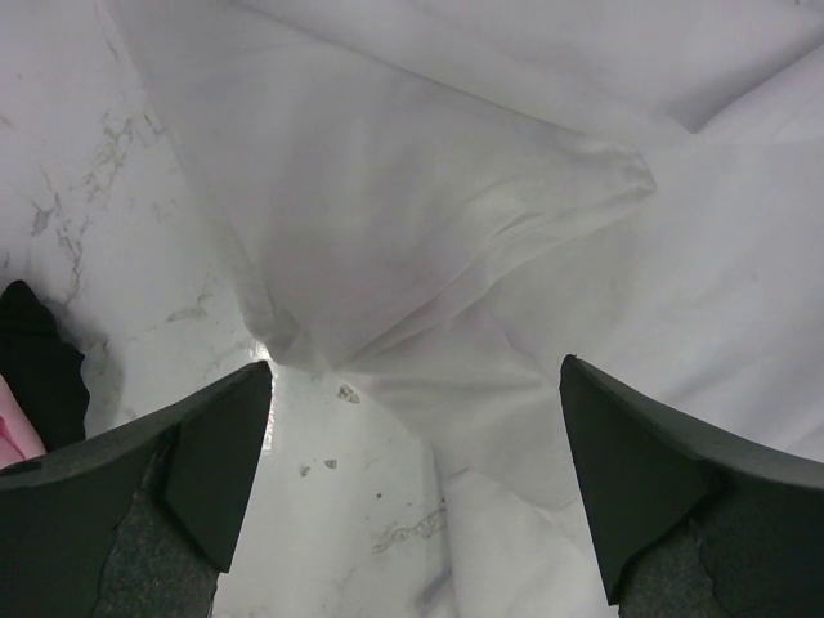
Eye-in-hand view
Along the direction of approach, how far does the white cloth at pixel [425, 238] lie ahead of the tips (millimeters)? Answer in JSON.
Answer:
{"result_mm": 82}
